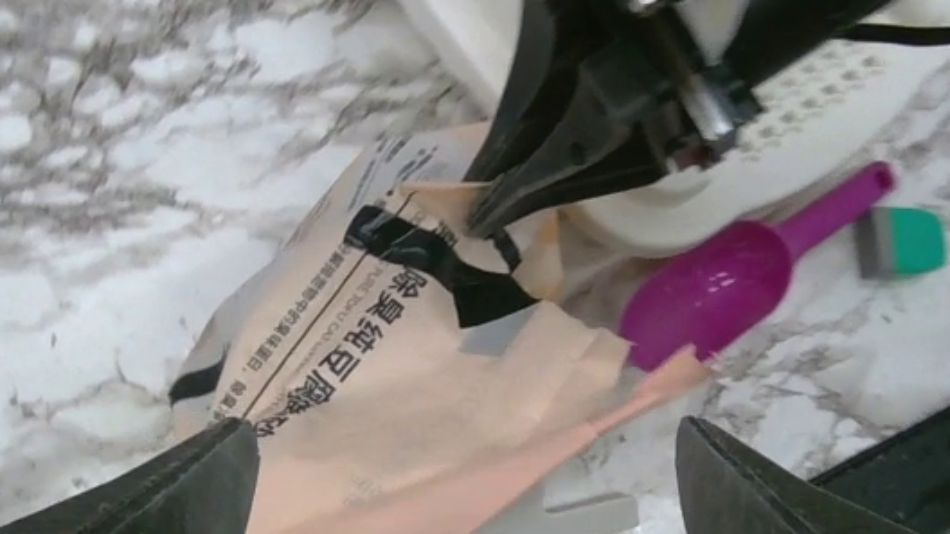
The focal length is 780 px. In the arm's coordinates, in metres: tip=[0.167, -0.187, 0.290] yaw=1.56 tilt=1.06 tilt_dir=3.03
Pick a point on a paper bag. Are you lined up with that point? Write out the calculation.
Paper bag: at (407, 367)
Going straight down, the gripper lands at: (414, 448)
Gap right in the image ≈ -0.002 m
Gap up in the image ≈ 0.029 m
Image right, in the arm's axes = (cos(yaw), sin(yaw)) = (cos(1.56), sin(1.56)) = (0.011, 1.000)
Image up, in the arm's axes = (-sin(yaw), cos(yaw)) = (-1.000, 0.011)
Move = gap right × image right + gap up × image up = -0.002 × (0.011, 1.000) + 0.029 × (-1.000, 0.011) = (-0.029, -0.002) m
New position = tip + move = (0.167, -0.187) + (-0.029, -0.002) = (0.138, -0.189) m
Distance to move = √((-0.029)² + (-0.002)²) = 0.029 m
Lined up (within 0.02 m)? 0.029 ≥ 0.02, so no
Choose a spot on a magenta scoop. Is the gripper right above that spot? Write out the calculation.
Magenta scoop: at (715, 292)
Going straight down, the gripper lands at: (414, 448)
Gap right in the image ≈ 0.188 m
Gap up in the image ≈ 0.098 m
Image right, in the arm's axes = (cos(yaw), sin(yaw)) = (cos(1.56), sin(1.56)) = (0.011, 1.000)
Image up, in the arm's axes = (-sin(yaw), cos(yaw)) = (-1.000, 0.011)
Move = gap right × image right + gap up × image up = 0.188 × (0.011, 1.000) + 0.098 × (-1.000, 0.011) = (-0.096, 0.189) m
New position = tip + move = (0.167, -0.187) + (-0.096, 0.189) = (0.071, 0.002) m
Distance to move = √((-0.096)² + 0.189²) = 0.212 m
Lined up (within 0.02 m)? 0.212 ≥ 0.02, so no
